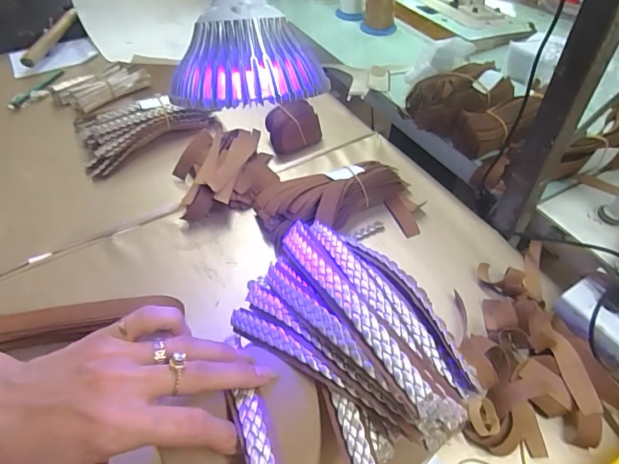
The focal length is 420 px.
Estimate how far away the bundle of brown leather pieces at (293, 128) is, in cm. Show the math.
Edge pixels: (269, 136), (319, 121)
Real size ≈ 7.7 cm
Apparent size = √((319 − 269)² + (136 − 121)²) = 52 px
Depth = focal length × real size / apparent size = 420 × 7.7 / 52 = 62.2 cm
